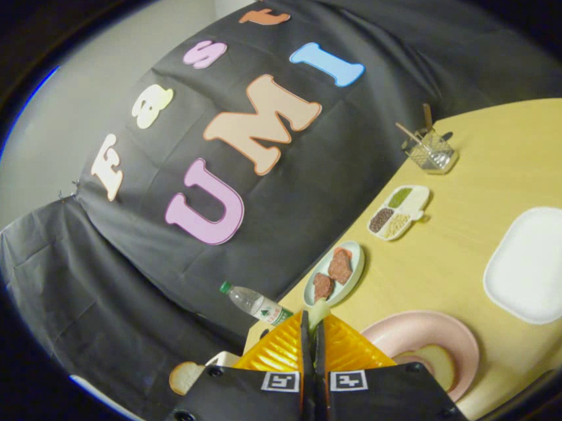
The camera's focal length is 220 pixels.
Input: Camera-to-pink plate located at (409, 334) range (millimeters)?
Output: 187 millimetres
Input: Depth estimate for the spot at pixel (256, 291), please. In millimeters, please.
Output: 864 millimetres
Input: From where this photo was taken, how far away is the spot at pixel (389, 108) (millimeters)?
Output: 685 millimetres
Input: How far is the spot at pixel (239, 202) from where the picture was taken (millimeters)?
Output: 817 millimetres
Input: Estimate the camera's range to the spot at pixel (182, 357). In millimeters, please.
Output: 657 millimetres
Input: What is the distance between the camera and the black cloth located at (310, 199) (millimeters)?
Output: 793 millimetres
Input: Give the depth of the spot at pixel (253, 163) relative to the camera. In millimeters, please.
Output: 788 millimetres
